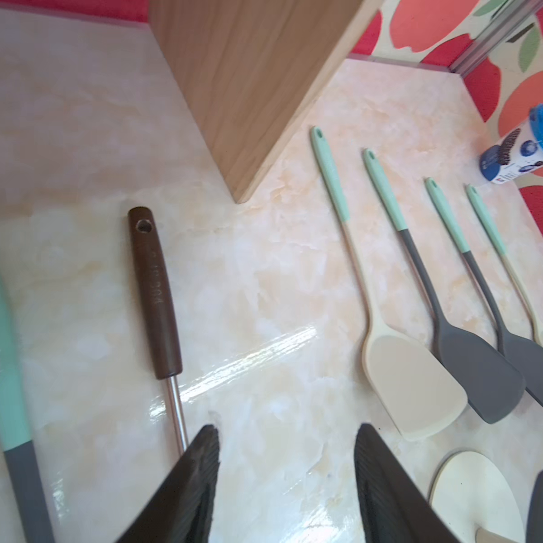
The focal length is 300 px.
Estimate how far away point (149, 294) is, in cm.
20.9
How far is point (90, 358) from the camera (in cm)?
19.8
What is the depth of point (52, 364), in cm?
18.8
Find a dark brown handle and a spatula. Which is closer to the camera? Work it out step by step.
Dark brown handle: pixel (154, 292), depth ≈ 21.0 cm
Spatula: pixel (423, 397), depth ≈ 27.2 cm
Comparison: 21.0 < 27.2
Closer: dark brown handle
